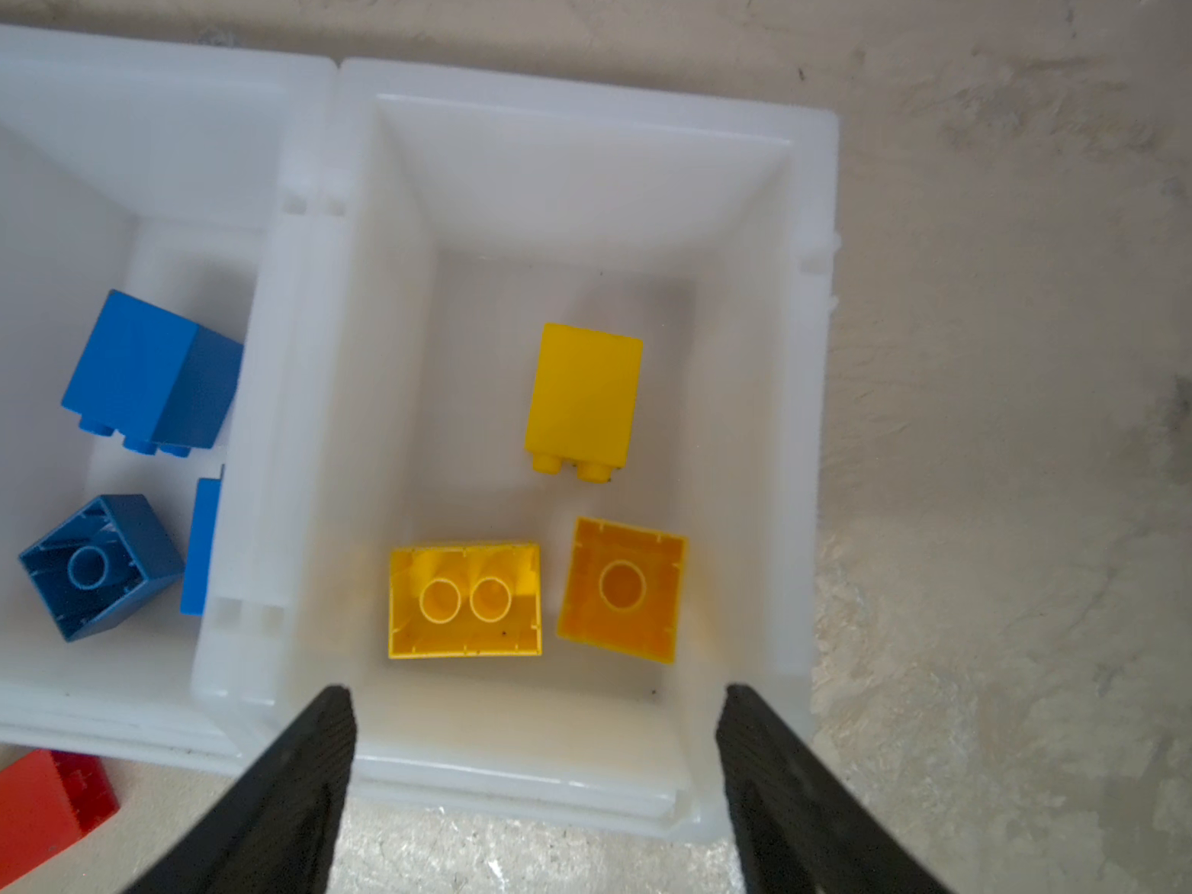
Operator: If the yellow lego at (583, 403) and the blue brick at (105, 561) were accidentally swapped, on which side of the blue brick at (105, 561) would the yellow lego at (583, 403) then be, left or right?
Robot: Left.
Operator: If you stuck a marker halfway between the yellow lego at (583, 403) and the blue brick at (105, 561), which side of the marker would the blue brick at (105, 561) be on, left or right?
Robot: Left.
